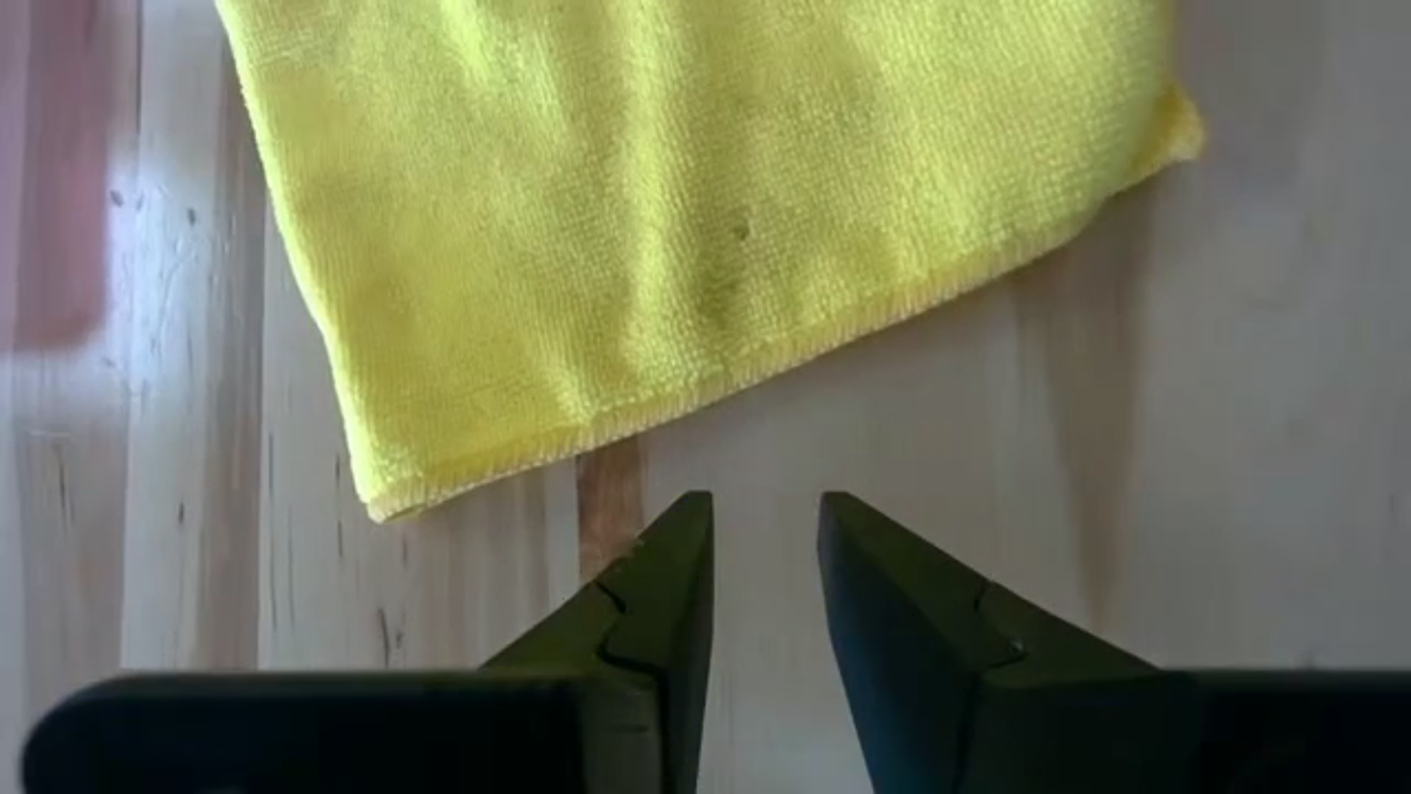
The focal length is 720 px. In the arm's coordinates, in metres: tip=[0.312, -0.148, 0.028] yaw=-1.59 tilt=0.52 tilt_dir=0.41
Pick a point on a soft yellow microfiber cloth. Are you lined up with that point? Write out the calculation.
Soft yellow microfiber cloth: at (625, 197)
Where the gripper would land: (804, 519)
Error right in the image ~ -0.036 m
Error up in the image ~ 0.068 m
Image right, in the arm's axes = (cos(yaw), sin(yaw)) = (cos(-1.59), sin(-1.59)) = (-0.019, -1.000)
Image up, in the arm's axes = (-sin(yaw), cos(yaw)) = (1.000, -0.019)
Move = error right * image right + error up * image up = -0.036 * (-0.019, -1.000) + 0.068 * (1.000, -0.019) = (0.069, 0.035) m
Goal = tip + move = (0.312, -0.148) + (0.069, 0.035) = (0.381, -0.113) m
Distance to move = sqrt(0.069**2 + 0.035**2) = 0.077 m
Lined up (within 0.02 m)? 0.077 >= 0.02, so no
